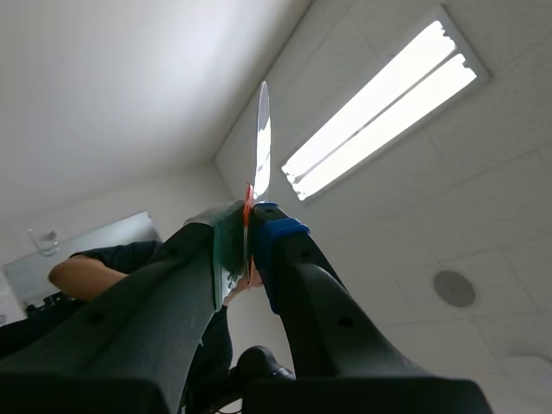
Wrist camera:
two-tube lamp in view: yes
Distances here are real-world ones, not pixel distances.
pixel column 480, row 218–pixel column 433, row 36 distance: 0.71 m
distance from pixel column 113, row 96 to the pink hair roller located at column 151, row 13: no pink hair roller in this image
